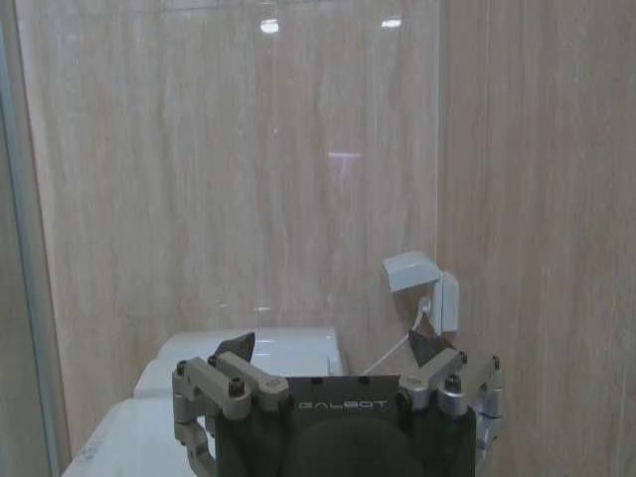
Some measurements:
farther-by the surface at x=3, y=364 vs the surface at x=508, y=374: 11 inches
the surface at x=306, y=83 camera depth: 32 inches
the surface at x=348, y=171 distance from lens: 32 inches
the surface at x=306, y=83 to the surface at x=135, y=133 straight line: 18 inches
